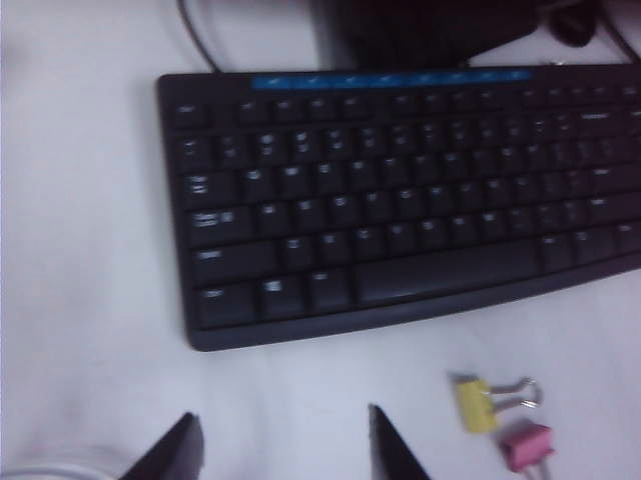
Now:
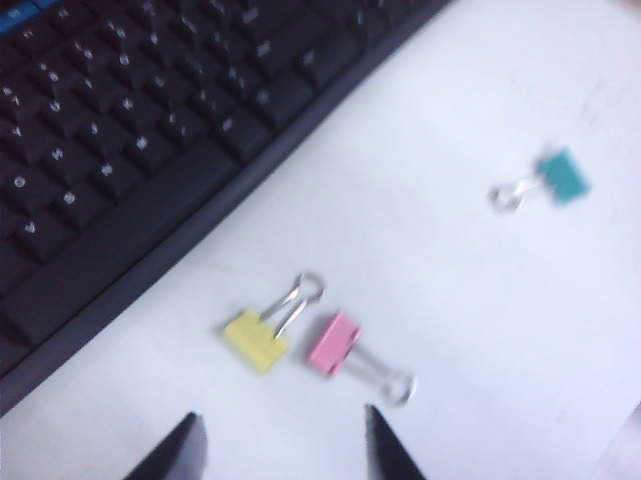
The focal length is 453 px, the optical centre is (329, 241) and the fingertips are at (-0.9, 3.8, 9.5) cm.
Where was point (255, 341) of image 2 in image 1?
[473, 406]
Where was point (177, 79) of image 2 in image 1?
[533, 186]
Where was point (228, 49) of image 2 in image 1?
[575, 186]
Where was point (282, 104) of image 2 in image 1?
[591, 248]
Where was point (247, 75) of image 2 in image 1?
[578, 213]
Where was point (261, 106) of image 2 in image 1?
[577, 241]
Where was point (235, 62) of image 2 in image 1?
[575, 198]
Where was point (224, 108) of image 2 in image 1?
[549, 227]
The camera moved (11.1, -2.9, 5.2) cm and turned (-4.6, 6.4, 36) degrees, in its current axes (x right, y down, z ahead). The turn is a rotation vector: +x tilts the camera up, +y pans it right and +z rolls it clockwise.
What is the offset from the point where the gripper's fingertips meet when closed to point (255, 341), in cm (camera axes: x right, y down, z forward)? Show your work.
In image 1: (473, 406)
Lens distortion: small
With the camera's turn undone = (473, 406) rotated by (4.6, -6.4, -36) degrees = (474, 269)
Disparity in x = 474 - 255 = 219 px
Pixels from centre = 474 - 329 = 145 px
Depth = (focal length * move right - pixels from centre * move ahead) / disparity = (453 * 11.1 - 145 * 5.2) / 219 = (5028.3 - 754) / 219 = 4274.3 / 219 = 19.5 cm
Right of the camera = (x - centre x) * depth / focal length = (255 - 329) * 19.5 / 453 = -3.2 cm
Down from the camera = (y - centre y) * depth / focal length = (341 - 241) * 19.5 / 453 = 4.3 cm
Offset = (right, down, depth) - fingertips = (-3.2, 4.3, 19.5) - (-0.9, 3.8, 9.5) = (-2.3, 0.5, 10.0) cm
If I closed now, would that point be between the fingertips? no
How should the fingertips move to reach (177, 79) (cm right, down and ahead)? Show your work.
In image 1: (533, 186)
Lens distortion: small
With the camera's turn undone = (533, 186) rotated by (4.6, -6.4, -36) degrees = (402, 60)
Disparity in x = 402 - 177 = 225 px
Pixels from centre = 402 - 329 = 73 px
Depth = (focal length * move right - pixels from centre * move ahead) / disparity = (453 * 11.1 - 73 * 5.2) / 225 = (5028.3 - 379.6) / 225 = 4648.7 / 225 = 20.7 cm
Right of the camera = (x - centre x) * depth / focal length = (177 - 329) * 20.7 / 453 = -6.9 cm
Down from the camera = (y - centre y) * depth / focal length = (79 - 241) * 20.7 / 453 = -7.4 cm
Offset = (right, down, depth) - fingertips = (-6.9, -7.4, 20.7) - (-0.9, 3.8, 9.5) = (-6.0, -11.2, 11.2) cm
If I closed now, would that point be between the fingertips? no
